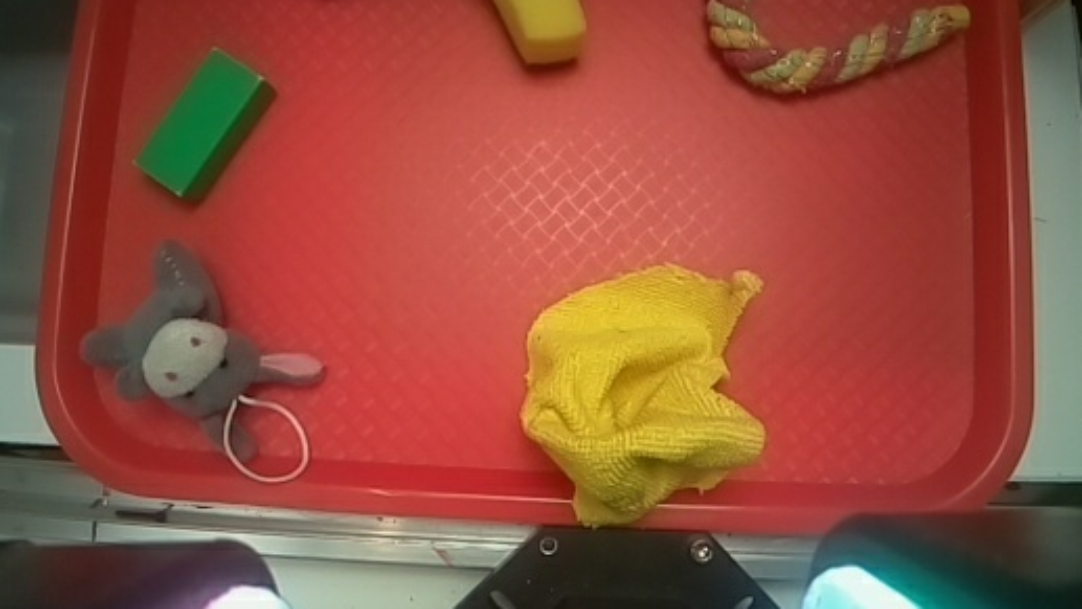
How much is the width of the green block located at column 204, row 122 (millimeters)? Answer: Around 33 mm, I'd say.
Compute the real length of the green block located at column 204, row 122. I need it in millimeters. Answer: around 62 mm
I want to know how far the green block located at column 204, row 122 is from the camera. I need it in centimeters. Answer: Depth: 29 cm.
